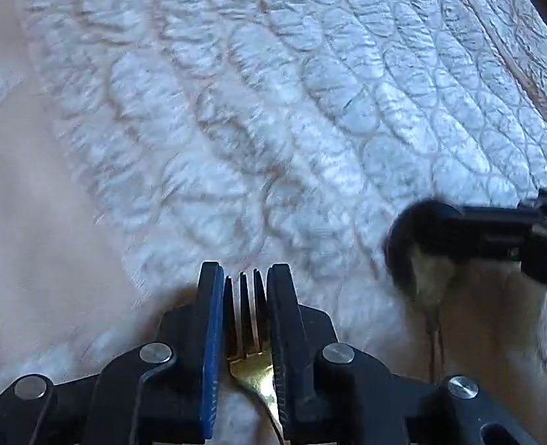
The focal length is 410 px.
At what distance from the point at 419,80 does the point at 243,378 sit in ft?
0.592

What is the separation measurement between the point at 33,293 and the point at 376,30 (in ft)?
0.683

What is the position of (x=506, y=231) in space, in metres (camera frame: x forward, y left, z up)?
(0.143, -0.093, -0.006)

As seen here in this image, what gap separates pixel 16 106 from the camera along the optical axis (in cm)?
11.9

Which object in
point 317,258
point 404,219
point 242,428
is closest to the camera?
point 242,428

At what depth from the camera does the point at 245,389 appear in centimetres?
12.2

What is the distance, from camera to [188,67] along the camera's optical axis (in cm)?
15.2

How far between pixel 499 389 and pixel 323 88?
0.165 metres

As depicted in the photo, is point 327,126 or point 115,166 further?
point 327,126

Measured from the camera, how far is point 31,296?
0.108m

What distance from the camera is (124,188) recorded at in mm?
130

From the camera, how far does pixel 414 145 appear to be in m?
0.189

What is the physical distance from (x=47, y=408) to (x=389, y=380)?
67 mm

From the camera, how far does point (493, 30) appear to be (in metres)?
0.251

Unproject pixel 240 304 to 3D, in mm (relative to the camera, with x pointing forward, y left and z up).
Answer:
(130, 11, -27)

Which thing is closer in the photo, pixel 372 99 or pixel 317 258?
pixel 317 258

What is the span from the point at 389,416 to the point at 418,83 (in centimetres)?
19.1

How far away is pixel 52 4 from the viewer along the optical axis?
0.121 metres

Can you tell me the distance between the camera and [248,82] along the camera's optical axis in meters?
0.163

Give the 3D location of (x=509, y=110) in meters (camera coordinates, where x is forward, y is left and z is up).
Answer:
(0.233, -0.161, 0.071)

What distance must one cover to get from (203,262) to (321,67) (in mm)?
113

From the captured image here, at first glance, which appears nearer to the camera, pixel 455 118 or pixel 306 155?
pixel 306 155

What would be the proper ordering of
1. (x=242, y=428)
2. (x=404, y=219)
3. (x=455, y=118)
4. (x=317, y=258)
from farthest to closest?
(x=455, y=118), (x=404, y=219), (x=317, y=258), (x=242, y=428)
